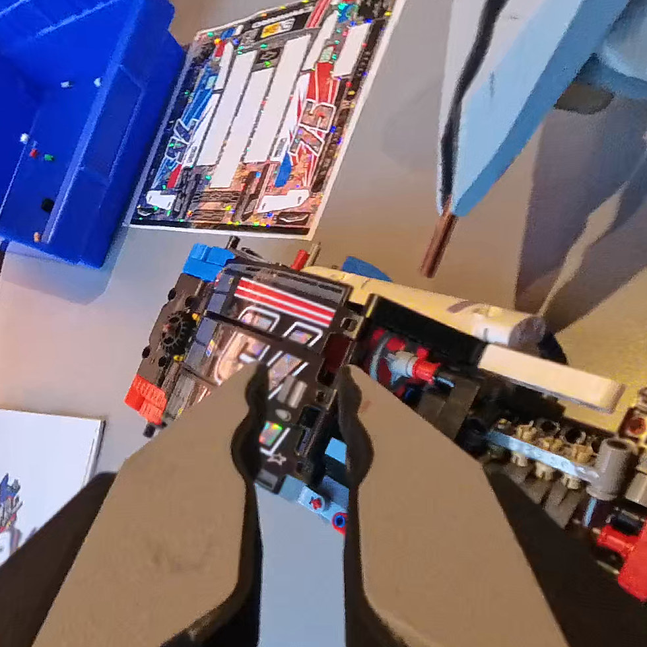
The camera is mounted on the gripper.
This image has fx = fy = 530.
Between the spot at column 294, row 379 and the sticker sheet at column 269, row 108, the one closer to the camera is the spot at column 294, row 379.
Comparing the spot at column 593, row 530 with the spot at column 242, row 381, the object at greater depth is the spot at column 593, row 530.
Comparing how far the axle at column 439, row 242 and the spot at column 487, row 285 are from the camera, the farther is the spot at column 487, row 285.
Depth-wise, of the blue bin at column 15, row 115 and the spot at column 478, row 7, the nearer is the spot at column 478, row 7.
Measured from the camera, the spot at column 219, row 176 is 0.375 meters away.
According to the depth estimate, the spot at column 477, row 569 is 0.072 meters from the camera.
